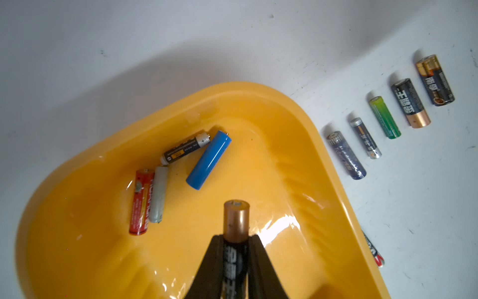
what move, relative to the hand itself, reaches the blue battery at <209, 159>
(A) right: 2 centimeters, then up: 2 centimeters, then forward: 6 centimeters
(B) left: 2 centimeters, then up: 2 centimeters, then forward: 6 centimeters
B
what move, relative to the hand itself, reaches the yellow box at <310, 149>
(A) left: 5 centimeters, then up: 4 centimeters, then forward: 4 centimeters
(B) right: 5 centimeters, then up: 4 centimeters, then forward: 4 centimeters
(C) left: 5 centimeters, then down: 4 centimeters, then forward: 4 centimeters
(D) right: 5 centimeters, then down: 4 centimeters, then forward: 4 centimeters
B
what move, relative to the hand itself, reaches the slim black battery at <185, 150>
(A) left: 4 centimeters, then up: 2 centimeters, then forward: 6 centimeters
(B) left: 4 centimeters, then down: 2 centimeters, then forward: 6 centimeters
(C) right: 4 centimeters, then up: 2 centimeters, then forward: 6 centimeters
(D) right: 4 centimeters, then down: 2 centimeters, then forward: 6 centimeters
A
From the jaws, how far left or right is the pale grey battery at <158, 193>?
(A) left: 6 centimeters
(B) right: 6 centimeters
A
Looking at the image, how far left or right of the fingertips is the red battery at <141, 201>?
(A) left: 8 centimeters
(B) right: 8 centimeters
A
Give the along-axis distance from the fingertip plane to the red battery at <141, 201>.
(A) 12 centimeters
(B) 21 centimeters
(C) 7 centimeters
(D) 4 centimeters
D
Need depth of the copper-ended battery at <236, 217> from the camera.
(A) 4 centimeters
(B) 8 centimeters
B
